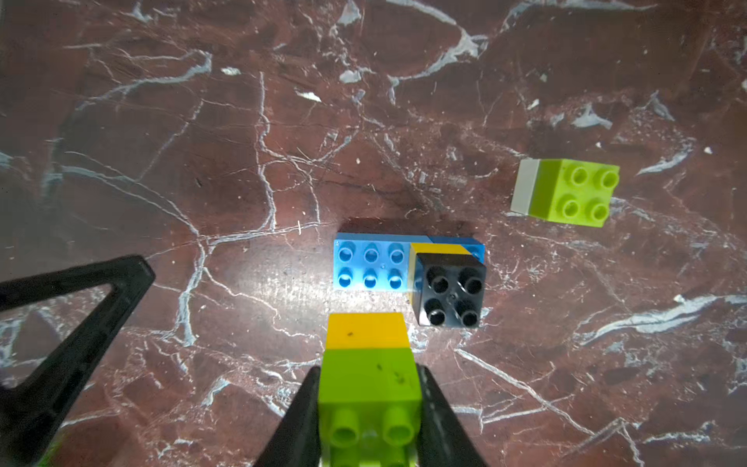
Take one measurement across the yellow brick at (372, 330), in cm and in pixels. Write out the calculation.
Real size: about 3.0 cm
Opposite edges: (327, 331), (406, 330)
Size in pixels = sqrt((406 - 327)^2 + (331 - 330)^2) = 79 px
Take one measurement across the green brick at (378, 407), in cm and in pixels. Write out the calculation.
Real size: about 2.9 cm
Opposite edges: (318, 407), (421, 407)
Size in pixels = 421 - 318 = 103 px
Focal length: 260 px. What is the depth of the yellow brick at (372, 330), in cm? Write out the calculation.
Depth = focal length * real size / size in pixels = 260 * 3.0 / 79 = 9.9 cm
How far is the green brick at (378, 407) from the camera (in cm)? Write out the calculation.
Depth = focal length * real size / size in pixels = 260 * 2.9 / 103 = 7.3 cm
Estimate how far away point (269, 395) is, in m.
0.209
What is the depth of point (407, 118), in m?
0.169
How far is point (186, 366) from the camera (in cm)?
20.3
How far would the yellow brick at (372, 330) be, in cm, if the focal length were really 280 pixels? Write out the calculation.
Depth = focal length * real size / size in pixels = 280 * 3.0 / 79 = 10.6 cm
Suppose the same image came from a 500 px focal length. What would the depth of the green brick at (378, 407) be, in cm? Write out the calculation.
Depth = focal length * real size / size in pixels = 500 * 2.9 / 103 = 14.1 cm
